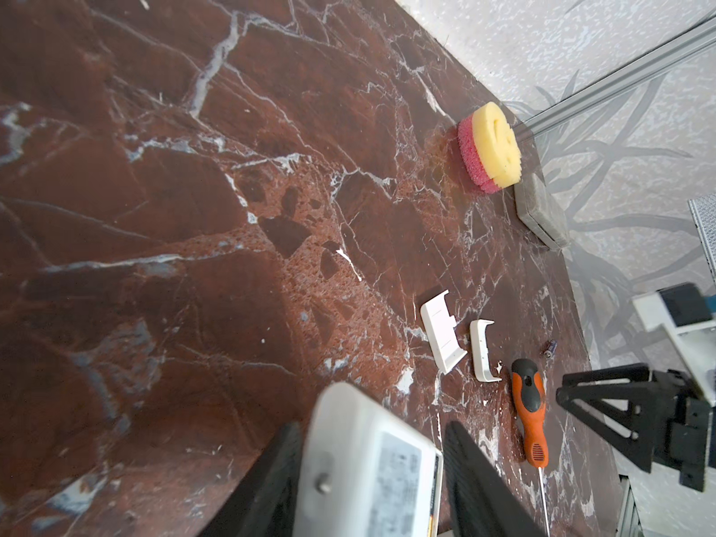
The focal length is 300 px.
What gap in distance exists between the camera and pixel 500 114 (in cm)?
38.4

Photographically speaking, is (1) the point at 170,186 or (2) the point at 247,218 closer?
(1) the point at 170,186

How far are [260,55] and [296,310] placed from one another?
15.4cm

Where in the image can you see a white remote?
(364, 479)

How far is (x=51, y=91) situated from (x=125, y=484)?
0.471 feet

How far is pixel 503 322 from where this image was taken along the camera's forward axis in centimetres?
35.1

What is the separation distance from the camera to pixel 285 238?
17.9cm

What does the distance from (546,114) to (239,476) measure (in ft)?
2.675

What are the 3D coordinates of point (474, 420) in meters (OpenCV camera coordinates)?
(0.107, 0.130, 0.270)

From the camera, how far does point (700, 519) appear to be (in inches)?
20.08

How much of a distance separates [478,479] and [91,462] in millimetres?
129

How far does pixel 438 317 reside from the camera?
25.7 centimetres

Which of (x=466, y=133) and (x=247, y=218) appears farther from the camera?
(x=466, y=133)

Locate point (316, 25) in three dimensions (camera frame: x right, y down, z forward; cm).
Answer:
(-3.2, -17.9, 23.9)

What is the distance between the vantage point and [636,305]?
0.263 m

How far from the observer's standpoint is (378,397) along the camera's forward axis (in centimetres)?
19.9

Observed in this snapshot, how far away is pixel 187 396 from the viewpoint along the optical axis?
0.434 ft
